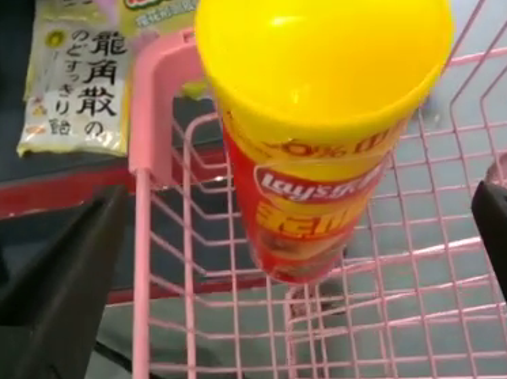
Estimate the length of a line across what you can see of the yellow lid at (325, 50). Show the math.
Real size ≈ 6.5 cm
Opposite edges: (199, 50), (449, 50)
Apparent size = 449 - 199 = 250 px
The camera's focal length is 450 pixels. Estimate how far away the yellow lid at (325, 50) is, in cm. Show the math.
Depth = focal length × real size / apparent size = 450 × 6.5 / 250 = 11.7 cm
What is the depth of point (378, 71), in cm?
11.2
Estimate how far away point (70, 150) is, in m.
0.48
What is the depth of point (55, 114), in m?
0.48
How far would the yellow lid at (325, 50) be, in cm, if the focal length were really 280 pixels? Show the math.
Depth = focal length × real size / apparent size = 280 × 6.5 / 250 = 7.3 cm
